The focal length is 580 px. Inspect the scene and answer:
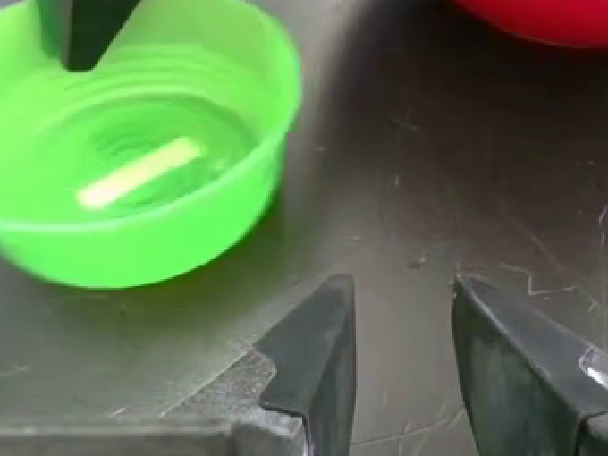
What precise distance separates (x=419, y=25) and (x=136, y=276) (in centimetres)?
17.0

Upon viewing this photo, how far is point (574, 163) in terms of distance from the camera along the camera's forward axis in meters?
0.217

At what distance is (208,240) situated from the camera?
181mm

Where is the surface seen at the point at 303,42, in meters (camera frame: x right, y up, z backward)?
(0.000, 0.083, -0.255)

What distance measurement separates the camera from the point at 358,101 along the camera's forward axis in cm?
23.8

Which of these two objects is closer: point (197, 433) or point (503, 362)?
point (197, 433)

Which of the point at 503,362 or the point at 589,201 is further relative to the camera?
the point at 589,201

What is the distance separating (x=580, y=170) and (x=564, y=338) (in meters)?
0.161

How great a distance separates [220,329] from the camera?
18.3 cm

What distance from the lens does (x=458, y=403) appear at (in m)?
0.164

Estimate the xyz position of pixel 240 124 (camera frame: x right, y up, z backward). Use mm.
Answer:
(-23, 38, -214)

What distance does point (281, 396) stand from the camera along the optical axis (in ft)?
0.207

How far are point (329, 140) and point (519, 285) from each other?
91mm

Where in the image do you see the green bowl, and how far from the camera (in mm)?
(95, 143), 215 mm

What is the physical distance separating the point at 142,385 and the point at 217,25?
0.403 feet

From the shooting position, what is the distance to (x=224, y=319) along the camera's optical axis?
185 millimetres

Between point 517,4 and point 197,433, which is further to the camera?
point 517,4

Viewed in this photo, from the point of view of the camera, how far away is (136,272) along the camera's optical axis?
17.8 cm
